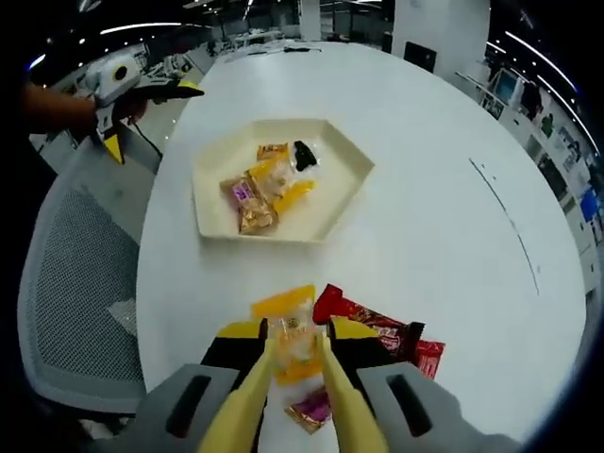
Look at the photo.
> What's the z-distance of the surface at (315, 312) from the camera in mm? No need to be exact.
160
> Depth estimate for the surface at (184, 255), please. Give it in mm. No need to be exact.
198
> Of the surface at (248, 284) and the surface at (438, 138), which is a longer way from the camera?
surface at (438, 138)
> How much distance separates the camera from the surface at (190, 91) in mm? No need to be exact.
220
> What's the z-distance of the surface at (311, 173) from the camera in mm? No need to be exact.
236
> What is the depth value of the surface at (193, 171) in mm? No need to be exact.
219
